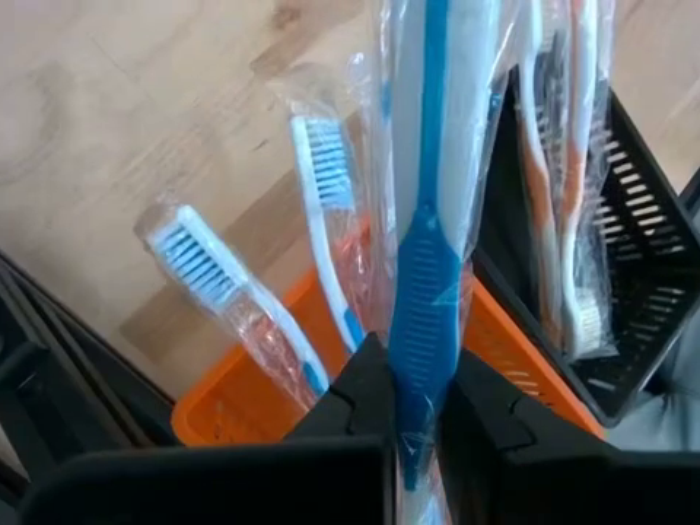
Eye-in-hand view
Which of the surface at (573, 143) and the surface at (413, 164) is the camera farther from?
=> The surface at (573, 143)
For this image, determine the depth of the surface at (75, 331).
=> About 17.9 cm
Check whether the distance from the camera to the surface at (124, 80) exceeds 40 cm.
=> No
